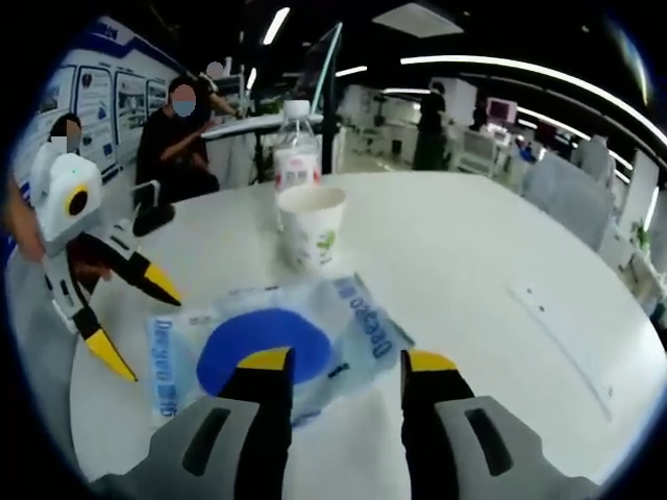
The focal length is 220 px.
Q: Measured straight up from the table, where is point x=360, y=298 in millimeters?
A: 17mm
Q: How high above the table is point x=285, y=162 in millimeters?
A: 103mm
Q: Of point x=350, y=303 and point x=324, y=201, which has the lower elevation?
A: Point x=350, y=303
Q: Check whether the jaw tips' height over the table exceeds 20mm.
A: Yes
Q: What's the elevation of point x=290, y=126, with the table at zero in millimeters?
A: 146mm
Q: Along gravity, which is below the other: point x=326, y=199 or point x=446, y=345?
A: Point x=446, y=345
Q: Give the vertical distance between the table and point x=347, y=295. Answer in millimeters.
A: 17mm
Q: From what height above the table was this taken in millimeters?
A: 165mm
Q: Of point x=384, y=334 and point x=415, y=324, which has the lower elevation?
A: Point x=415, y=324
